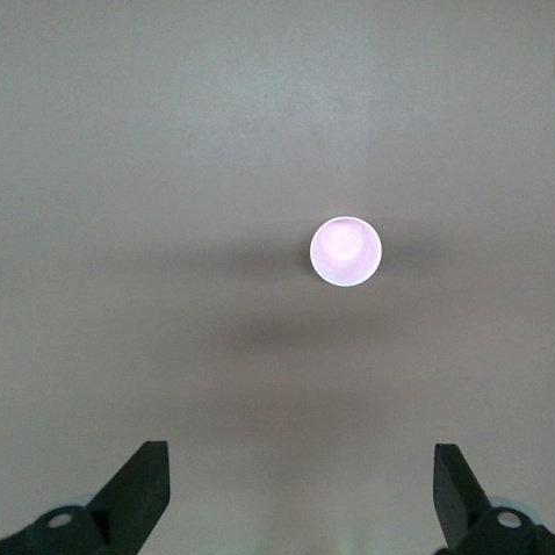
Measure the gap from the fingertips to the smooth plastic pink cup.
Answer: Roughly 41.1 centimeters.
